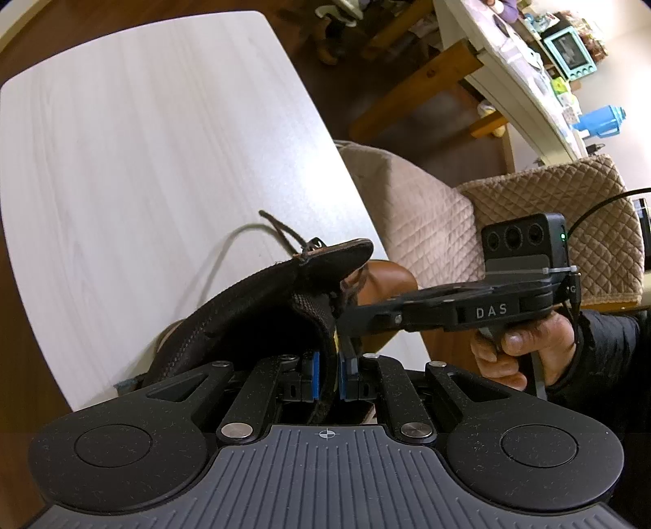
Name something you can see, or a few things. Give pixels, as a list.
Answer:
- chair cover (569,228)

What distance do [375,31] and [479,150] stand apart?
3.456ft

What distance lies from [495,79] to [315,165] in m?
0.85

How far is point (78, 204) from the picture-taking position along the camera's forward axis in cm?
19.7

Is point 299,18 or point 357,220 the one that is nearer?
point 357,220

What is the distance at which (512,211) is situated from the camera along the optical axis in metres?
0.81

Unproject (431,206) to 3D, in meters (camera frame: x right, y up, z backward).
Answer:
(0.286, 0.174, -0.802)

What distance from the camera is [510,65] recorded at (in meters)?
0.67

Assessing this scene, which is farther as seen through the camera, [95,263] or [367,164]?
[367,164]

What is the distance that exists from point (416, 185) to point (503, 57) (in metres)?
0.54

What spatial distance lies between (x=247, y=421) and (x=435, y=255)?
2.550 feet

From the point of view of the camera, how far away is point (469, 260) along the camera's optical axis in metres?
0.86

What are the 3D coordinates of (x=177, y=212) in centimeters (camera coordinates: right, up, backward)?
(-13.4, 5.1, -24.5)

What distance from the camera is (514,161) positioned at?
1897 millimetres

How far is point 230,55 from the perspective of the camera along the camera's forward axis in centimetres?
29.5

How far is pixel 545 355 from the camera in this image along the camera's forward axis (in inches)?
8.04

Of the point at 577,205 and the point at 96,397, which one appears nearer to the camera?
the point at 96,397

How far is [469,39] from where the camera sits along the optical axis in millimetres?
664
